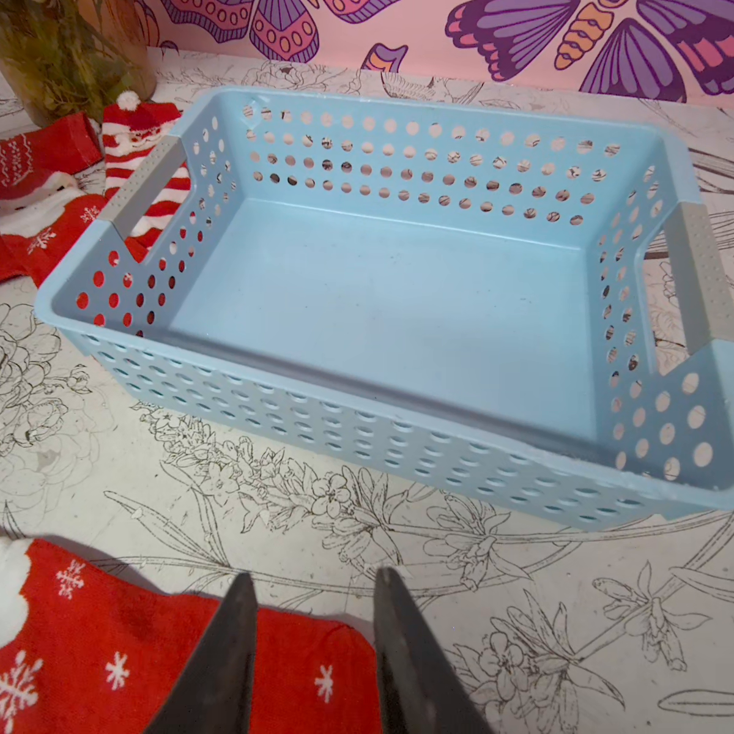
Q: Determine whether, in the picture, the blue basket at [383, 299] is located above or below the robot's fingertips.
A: above
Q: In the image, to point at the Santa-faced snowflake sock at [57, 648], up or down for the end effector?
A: down
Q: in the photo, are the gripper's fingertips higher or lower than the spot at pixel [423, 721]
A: higher
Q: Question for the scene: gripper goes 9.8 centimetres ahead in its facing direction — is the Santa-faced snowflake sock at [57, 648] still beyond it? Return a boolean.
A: false
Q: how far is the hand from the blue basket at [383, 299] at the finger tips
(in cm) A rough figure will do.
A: approximately 22 centimetres
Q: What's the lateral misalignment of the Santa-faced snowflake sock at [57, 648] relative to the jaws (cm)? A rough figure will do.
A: left by 12 centimetres
